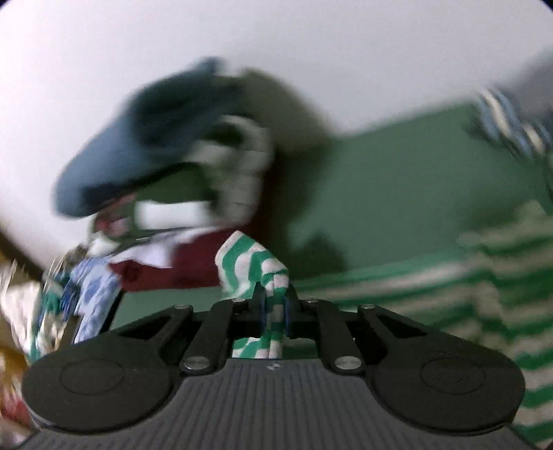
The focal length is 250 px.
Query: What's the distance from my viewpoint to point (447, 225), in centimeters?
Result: Approx. 16.3 centimeters
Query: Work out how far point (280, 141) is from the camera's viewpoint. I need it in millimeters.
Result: Approx. 350 millimeters
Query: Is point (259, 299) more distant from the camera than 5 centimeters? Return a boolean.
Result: True
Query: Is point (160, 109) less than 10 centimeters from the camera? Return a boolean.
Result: False
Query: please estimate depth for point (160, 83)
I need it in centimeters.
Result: Approx. 16.9 centimeters
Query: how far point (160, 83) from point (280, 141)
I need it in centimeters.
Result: Approx. 20.7 centimeters
